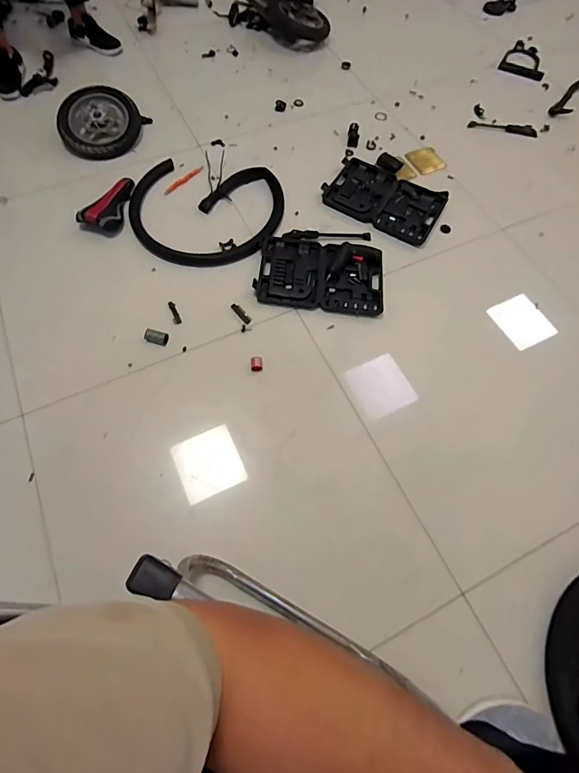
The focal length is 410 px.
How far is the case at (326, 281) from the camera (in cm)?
128.2
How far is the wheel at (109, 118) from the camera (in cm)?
155.7
